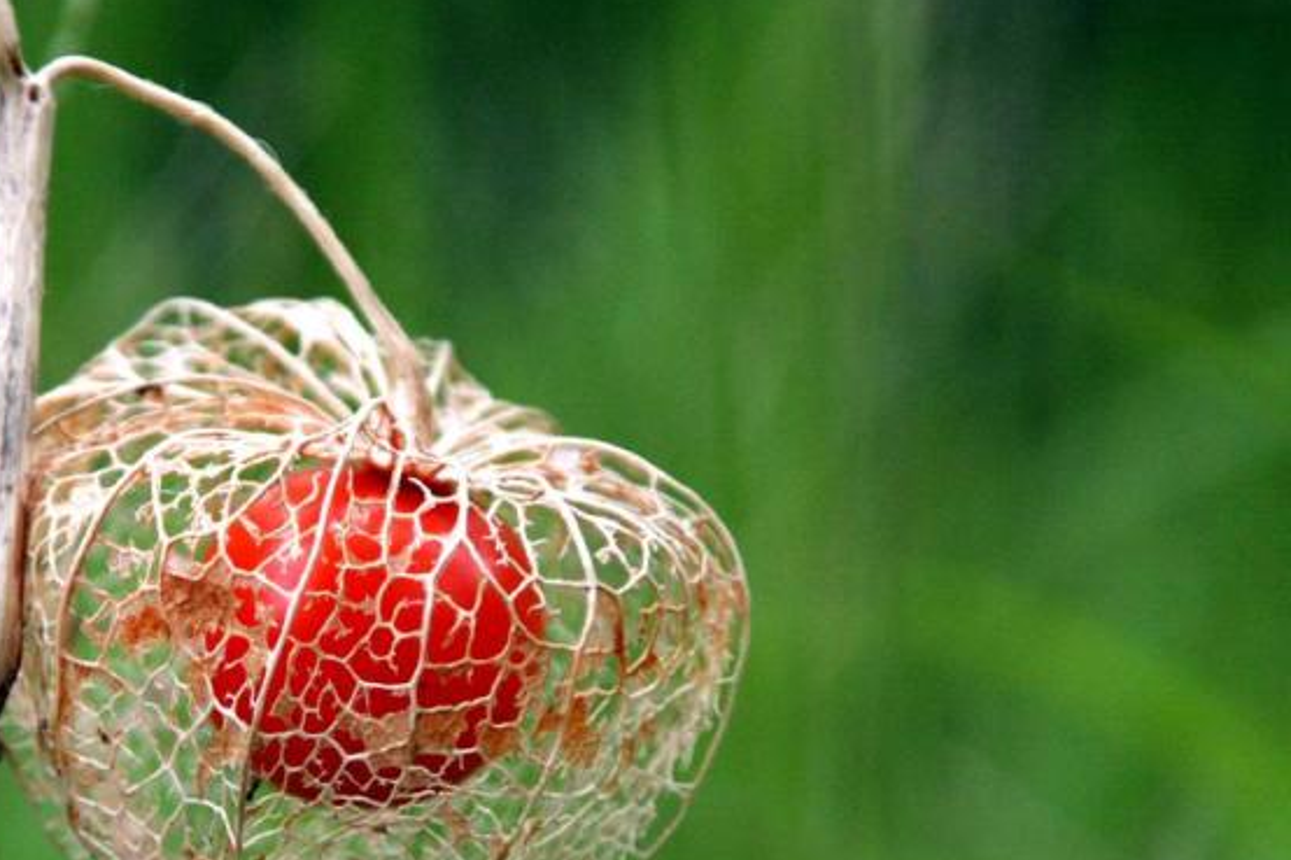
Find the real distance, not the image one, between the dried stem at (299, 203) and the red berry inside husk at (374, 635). It's about 0.8 inches.
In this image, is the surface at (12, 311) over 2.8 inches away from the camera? Yes.
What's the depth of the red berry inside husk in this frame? I'd estimate 6.2 inches.
